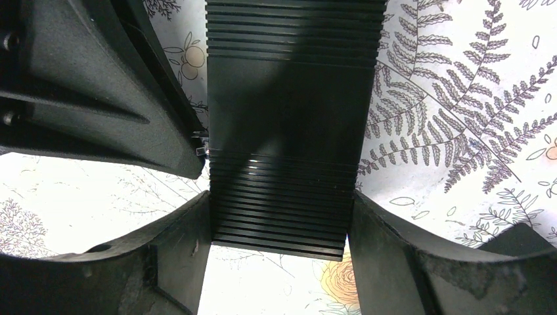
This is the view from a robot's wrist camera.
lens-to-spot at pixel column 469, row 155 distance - 0.138 m
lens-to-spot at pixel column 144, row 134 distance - 0.119 m
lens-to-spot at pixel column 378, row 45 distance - 0.103 m
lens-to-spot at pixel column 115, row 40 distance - 0.095 m
